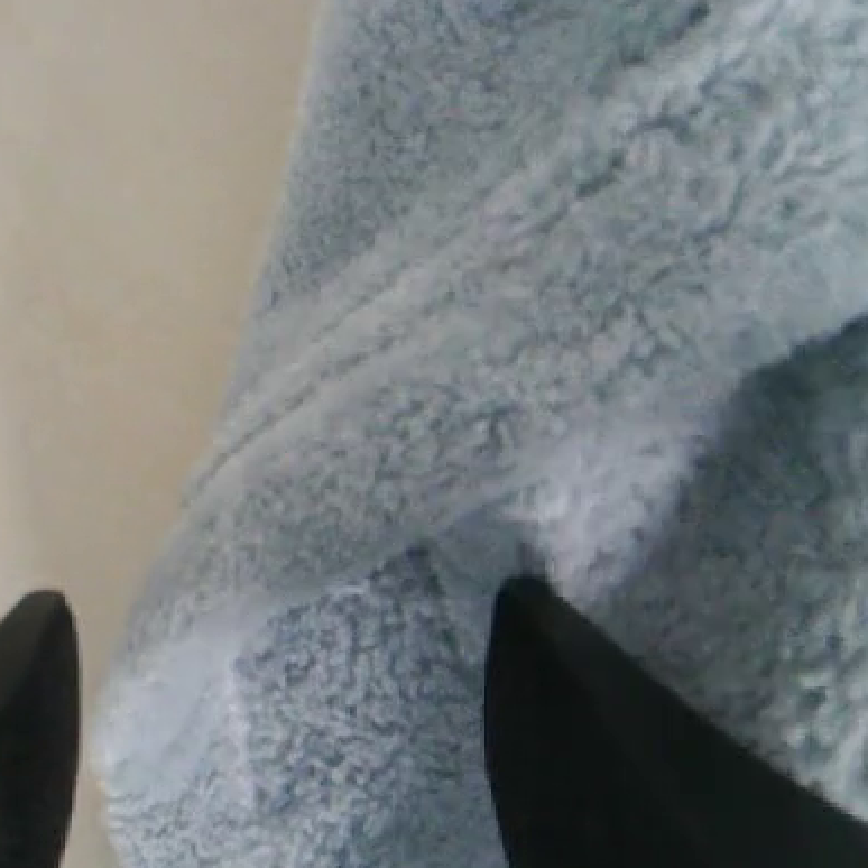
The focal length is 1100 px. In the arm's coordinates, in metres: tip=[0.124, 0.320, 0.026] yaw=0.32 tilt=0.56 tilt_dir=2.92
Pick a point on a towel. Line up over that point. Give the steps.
Towel: pixel (626, 315)
Spot straight below the gripper: (332, 627)
Error right in the image ~ 0.037 m
Error up in the image ~ 0.039 m
Image right, in the arm's axes = (cos(yaw), sin(yaw)) = (cos(0.32), sin(0.32)) = (0.949, 0.315)
Image up, in the arm's axes = (-sin(yaw), cos(yaw)) = (-0.315, 0.949)
Move = error right * image right + error up * image up = 0.037 * (0.949, 0.315) + 0.039 * (-0.315, 0.949) = (0.023, 0.049) m
New position = tip + move = (0.124, 0.320) + (0.023, 0.049) = (0.147, 0.369) m
Distance to move = sqrt(0.023**2 + 0.049**2) = 0.054 m
Lined up to begin with (within 0.02 m)? 0.054 >= 0.02, so no
